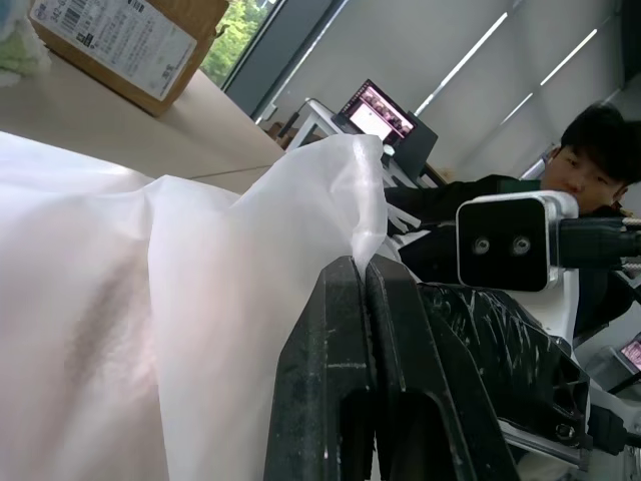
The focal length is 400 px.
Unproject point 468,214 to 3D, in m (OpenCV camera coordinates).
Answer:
(0.064, -0.012, 0.170)

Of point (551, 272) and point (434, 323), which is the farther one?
point (551, 272)

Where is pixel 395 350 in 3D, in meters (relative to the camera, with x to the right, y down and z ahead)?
(0.012, 0.017, 0.062)

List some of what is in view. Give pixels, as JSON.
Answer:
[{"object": "white thin-fabric drawstring bag", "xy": [149, 301]}]

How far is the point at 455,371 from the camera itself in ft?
0.200

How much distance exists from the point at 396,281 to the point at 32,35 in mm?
337

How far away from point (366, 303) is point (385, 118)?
1.668 m

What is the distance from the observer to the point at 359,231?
3.84 inches

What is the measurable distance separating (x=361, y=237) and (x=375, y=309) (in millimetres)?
26

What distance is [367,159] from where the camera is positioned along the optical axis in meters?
0.109

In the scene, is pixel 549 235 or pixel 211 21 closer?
pixel 549 235

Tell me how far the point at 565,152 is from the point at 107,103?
95.5 centimetres

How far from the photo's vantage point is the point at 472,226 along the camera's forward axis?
0.554ft

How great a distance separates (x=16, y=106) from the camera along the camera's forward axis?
0.880ft

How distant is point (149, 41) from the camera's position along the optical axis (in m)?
0.359

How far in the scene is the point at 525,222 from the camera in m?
0.153

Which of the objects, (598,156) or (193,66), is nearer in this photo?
(193,66)

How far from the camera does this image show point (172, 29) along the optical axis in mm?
356
